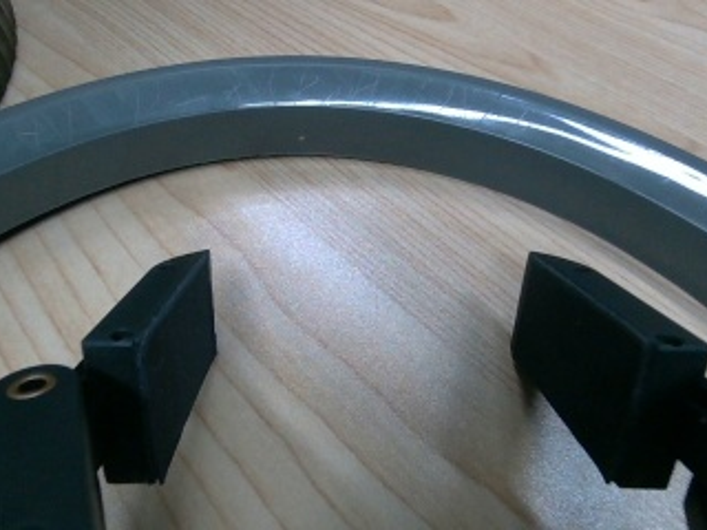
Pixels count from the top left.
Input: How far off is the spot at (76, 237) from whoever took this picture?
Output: Roughly 4.6 in.
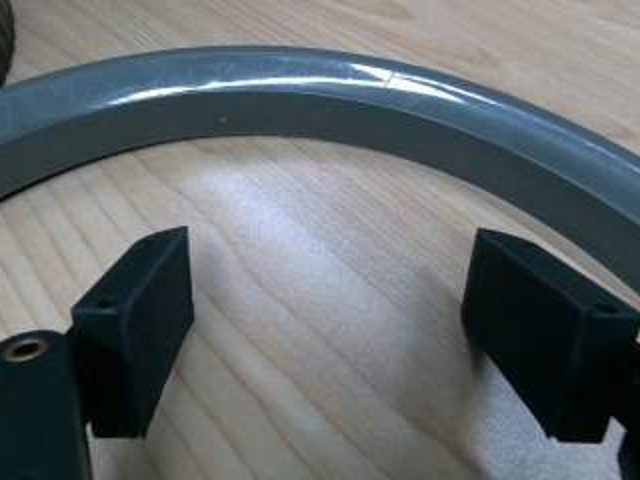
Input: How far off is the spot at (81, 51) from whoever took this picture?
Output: Roughly 5.8 in.
